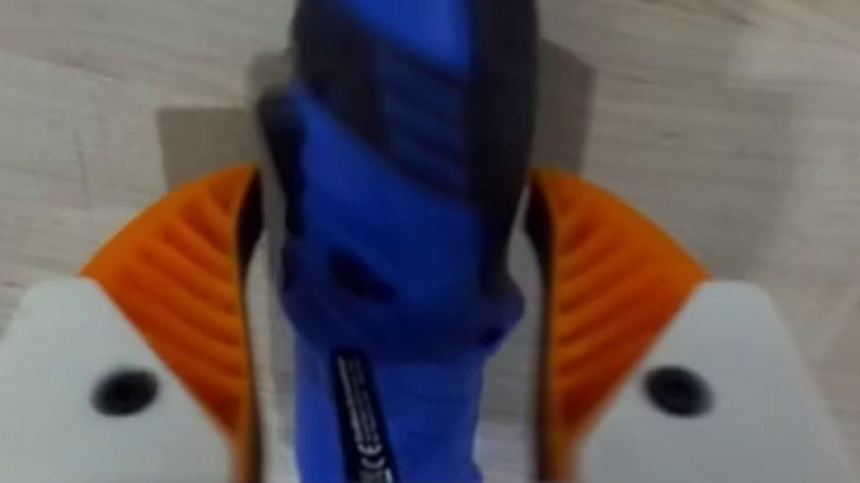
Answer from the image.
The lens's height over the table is 175 mm.
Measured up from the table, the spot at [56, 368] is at 109 mm.
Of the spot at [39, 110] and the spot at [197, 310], the spot at [197, 310] is higher.
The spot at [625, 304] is 95 mm above the table.
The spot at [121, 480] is 124 mm above the table.
